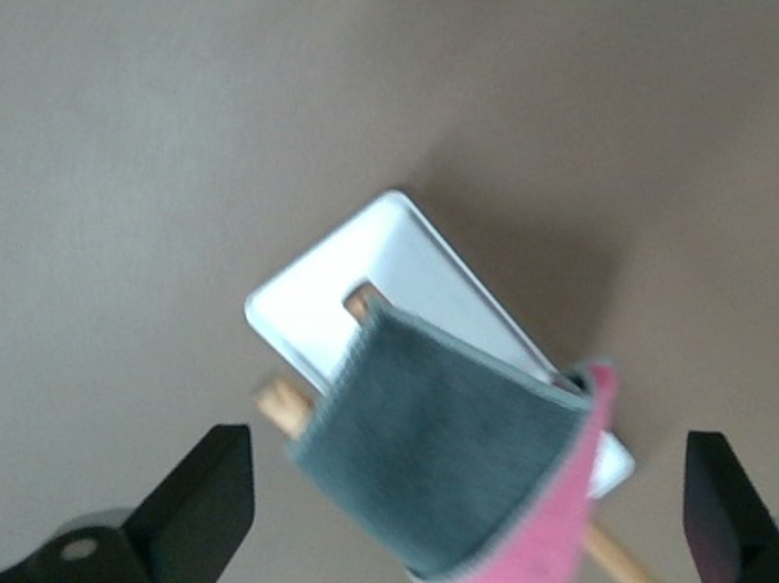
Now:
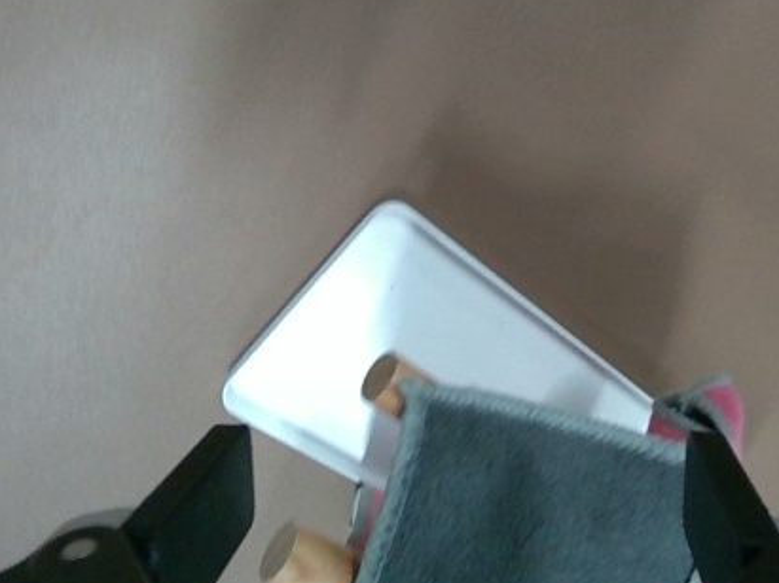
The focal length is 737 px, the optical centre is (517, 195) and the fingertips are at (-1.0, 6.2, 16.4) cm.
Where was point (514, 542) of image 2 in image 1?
[422, 424]
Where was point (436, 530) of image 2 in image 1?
[371, 400]
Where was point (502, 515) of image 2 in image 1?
[417, 406]
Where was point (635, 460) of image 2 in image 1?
[521, 393]
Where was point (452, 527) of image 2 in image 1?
[382, 401]
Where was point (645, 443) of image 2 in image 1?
[531, 383]
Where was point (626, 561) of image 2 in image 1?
[496, 460]
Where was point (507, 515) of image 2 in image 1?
[420, 407]
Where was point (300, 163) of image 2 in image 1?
[336, 151]
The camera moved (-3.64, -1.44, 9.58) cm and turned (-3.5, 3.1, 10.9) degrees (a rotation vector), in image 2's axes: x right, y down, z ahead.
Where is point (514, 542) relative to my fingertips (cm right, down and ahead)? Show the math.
Same point in image 1: (422, 424)
Lens distortion: small
Corrected for the turn = (422, 424) rotated by (3.5, -3.1, -10.9) degrees = (424, 394)
Shift in y = 394 − 542 = -148 px
Pixels from centre = 394 − 195 = 199 px
Depth = (focal length × move down − pixels from centre × move ahead) / shift = (737 × (-1.44) − 199 × 9.58) / (-148) = (-1061.28 − 1906.42) / (-148) = -2967.7 / (-148) = 20.1 cm
Right of the camera = (x − centre x) × depth / focal length = (514 − 517) × 20.1 / 737 = -0.1 cm
Down from the camera = (y − centre y) × depth / focal length = (542 − 195) × 20.1 / 737 = 9.5 cm
Offset = (right, down, depth) − fingertips = (-0.1, 9.5, 20.1) − (-1.0, 6.2, 16.4) = (0.9, 3.3, 3.7) cm
Between the fingers? no
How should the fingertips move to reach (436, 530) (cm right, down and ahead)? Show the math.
Same point in image 1: (371, 400)
Lens distortion: small
Corrected for the turn = (371, 400) rotated by (3.5, -3.1, -10.9) degrees = (369, 382)
Shift in y = 382 − 530 = -148 px
Pixels from centre = 382 − 195 = 187 px
Depth = (focal length × move down − pixels from centre × move ahead) / shift = (737 × (-1.44) − 187 × 9.58) / (-148) = (-1061.28 − 1791.46) / (-148) = -2852.74 / (-148) = 19.3 cm
Right of the camera = (x − centre x) × depth / focal length = (436 − 517) × 19.3 / 737 = -2.1 cm
Down from the camera = (y − centre y) × depth / focal length = (530 − 195) × 19.3 / 737 = 8.8 cm
Offset = (right, down, depth) − fingertips = (-2.1, 8.8, 19.3) − (-1.0, 6.2, 16.4) = (-1.1, 2.6, 2.9) cm
Between the fingers? no
